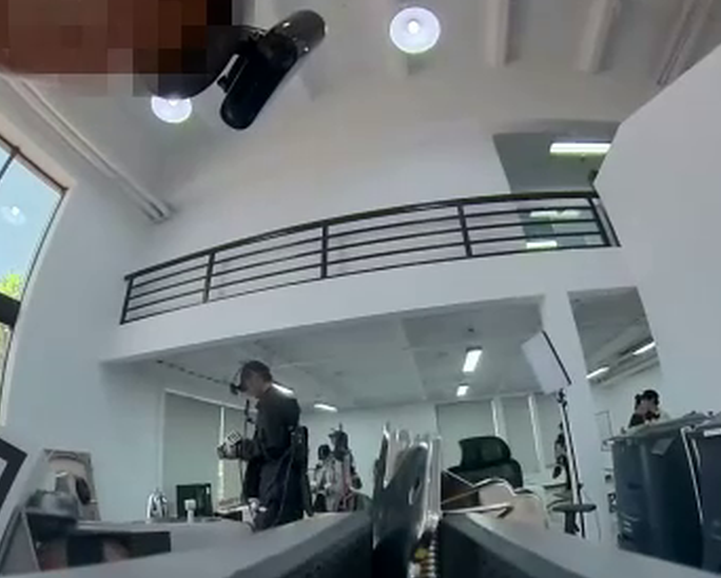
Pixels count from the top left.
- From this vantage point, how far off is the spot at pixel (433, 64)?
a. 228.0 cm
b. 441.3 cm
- b.
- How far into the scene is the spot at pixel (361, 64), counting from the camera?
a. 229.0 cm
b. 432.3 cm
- b.
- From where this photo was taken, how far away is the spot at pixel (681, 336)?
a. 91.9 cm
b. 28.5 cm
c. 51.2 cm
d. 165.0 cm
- d.
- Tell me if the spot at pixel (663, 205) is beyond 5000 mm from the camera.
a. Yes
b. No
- b.
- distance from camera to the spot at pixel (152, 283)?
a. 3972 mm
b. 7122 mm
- a.
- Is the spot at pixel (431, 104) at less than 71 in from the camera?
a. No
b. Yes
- a.
